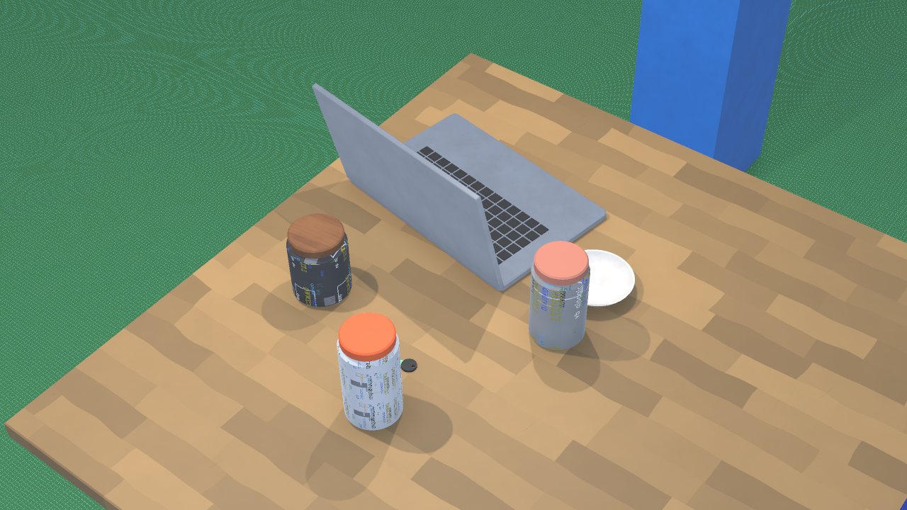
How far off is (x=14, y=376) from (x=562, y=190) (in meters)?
1.480

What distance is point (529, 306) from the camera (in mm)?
1684

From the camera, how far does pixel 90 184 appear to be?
324.0 centimetres

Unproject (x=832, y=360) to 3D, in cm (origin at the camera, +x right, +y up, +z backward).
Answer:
(50.1, -13.9, -167.8)

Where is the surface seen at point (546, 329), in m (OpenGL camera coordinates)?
(0.122, -0.098, -1.666)

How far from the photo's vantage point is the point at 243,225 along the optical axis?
10.250 ft

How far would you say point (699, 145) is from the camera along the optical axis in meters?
2.984

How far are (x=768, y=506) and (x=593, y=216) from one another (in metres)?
0.527

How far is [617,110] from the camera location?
3429mm

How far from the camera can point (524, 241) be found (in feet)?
5.992

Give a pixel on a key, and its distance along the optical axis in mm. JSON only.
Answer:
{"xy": [408, 365], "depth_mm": 1677}

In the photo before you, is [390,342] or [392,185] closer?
[390,342]

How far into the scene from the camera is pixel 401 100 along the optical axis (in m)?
3.470

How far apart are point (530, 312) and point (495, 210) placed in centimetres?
24.3

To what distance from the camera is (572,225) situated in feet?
6.072

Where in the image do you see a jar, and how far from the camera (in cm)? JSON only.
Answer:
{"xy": [370, 370], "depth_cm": 151.7}

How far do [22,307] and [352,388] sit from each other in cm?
164.1

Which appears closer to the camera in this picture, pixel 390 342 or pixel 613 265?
pixel 390 342

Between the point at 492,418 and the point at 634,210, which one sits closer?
the point at 492,418
